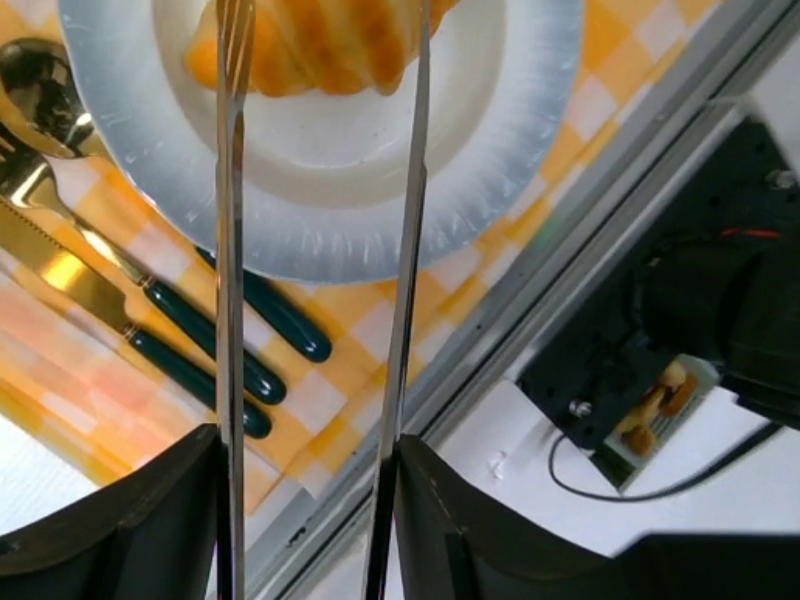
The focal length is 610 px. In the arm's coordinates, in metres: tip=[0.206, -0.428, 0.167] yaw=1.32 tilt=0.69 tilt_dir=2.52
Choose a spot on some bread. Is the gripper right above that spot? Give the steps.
Bread: pixel (321, 42)
Where the gripper would land: (230, 335)
Error right in the picture: about 0.030 m
Error up in the picture: about 0.115 m
Picture right, in the arm's axes = (cos(yaw), sin(yaw)) = (cos(1.32), sin(1.32)) = (0.248, 0.969)
Picture up, in the arm's axes = (-sin(yaw), cos(yaw)) = (-0.969, 0.248)
Move = error right * picture right + error up * picture up = 0.030 * (0.248, 0.969) + 0.115 * (-0.969, 0.248) = (-0.104, 0.058) m
Target = tip + move = (0.206, -0.428) + (-0.104, 0.058) = (0.102, -0.370) m
Distance to move = sqrt((-0.104)^2 + 0.058^2) = 0.119 m
Lined up (within 0.02 m)? 0.119 >= 0.02, so no
